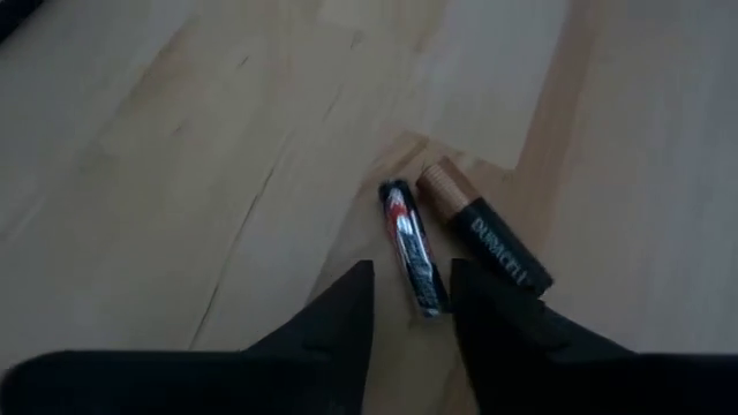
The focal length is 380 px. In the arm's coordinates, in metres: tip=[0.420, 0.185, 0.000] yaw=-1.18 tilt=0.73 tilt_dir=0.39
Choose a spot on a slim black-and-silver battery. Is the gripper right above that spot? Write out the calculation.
Slim black-and-silver battery: at (412, 247)
Going straight down, the gripper lands at: (408, 273)
Gap right in the picture ≈ 0.001 m
Gap up in the picture ≈ 0.008 m
Picture right, in the arm's axes = (cos(yaw), sin(yaw)) = (cos(-1.18), sin(-1.18)) = (0.381, -0.925)
Picture up, in the arm's axes = (-sin(yaw), cos(yaw)) = (0.925, 0.381)
Move = gap right × picture right + gap up × picture up = 0.001 × (0.381, -0.925) + 0.008 × (0.925, 0.381) = (0.008, 0.002) m
Goal = tip + move = (0.420, 0.185) + (0.008, 0.002) = (0.428, 0.187) m
Length of the move = √(0.008² + 0.002²) = 0.008 m
Lined up (within 0.02 m)? 0.008 < 0.02, so yes
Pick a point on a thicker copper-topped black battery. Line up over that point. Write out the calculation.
Thicker copper-topped black battery: at (484, 240)
Going straight down, the gripper lands at: (408, 273)
Gap right in the picture ≈ 0.022 m
Gap up in the picture ≈ 0.009 m
Picture right, in the arm's axes = (cos(yaw), sin(yaw)) = (cos(-1.18), sin(-1.18)) = (0.381, -0.925)
Picture up, in the arm's axes = (-sin(yaw), cos(yaw)) = (0.925, 0.381)
Move = gap right × picture right + gap up × picture up = 0.022 × (0.381, -0.925) + 0.009 × (0.925, 0.381) = (0.017, -0.017) m
Goal = tip + move = (0.420, 0.185) + (0.017, -0.017) = (0.437, 0.168) m
Length of the move = √(0.017² + (-0.017)²) = 0.024 m
Lined up to begin with (within 0.02 m)? 0.024 ≥ 0.02, so no
